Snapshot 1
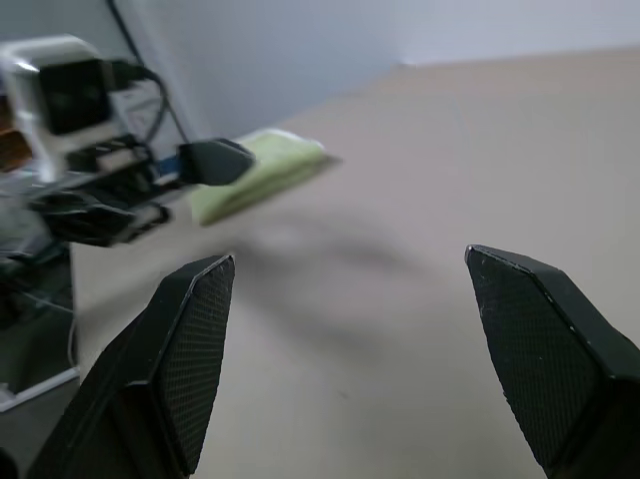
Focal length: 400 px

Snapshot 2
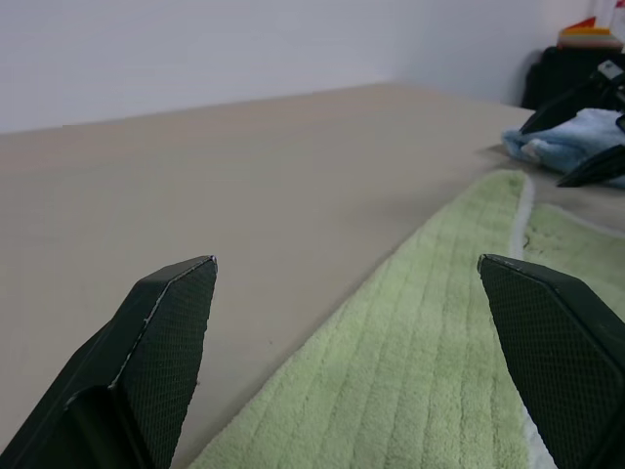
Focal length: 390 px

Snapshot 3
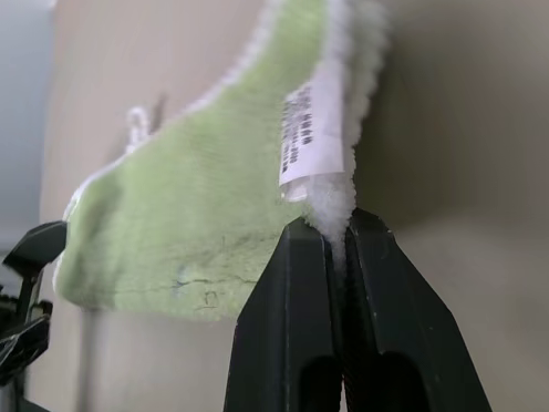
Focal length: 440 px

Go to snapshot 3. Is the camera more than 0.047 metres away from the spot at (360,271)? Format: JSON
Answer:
{"answer": true}
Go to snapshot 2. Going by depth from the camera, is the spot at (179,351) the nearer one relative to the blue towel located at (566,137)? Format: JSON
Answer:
{"answer": true}
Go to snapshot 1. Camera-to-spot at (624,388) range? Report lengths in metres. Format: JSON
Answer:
{"answer_m": 0.056}
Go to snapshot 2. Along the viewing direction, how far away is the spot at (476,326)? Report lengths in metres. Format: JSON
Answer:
{"answer_m": 0.195}
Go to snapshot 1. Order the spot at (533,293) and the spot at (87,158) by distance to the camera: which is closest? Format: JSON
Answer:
{"answer": "spot at (533,293)"}
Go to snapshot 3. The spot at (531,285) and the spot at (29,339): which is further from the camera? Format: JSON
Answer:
{"answer": "spot at (29,339)"}
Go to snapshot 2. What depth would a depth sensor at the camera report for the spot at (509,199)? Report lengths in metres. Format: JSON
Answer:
{"answer_m": 0.331}
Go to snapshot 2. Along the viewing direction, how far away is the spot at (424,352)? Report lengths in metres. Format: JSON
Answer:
{"answer_m": 0.182}
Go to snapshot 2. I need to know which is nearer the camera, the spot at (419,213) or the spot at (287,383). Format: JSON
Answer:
{"answer": "spot at (287,383)"}
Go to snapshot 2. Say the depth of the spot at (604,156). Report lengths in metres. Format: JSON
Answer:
{"answer_m": 0.325}
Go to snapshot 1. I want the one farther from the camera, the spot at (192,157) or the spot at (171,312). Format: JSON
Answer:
{"answer": "spot at (192,157)"}
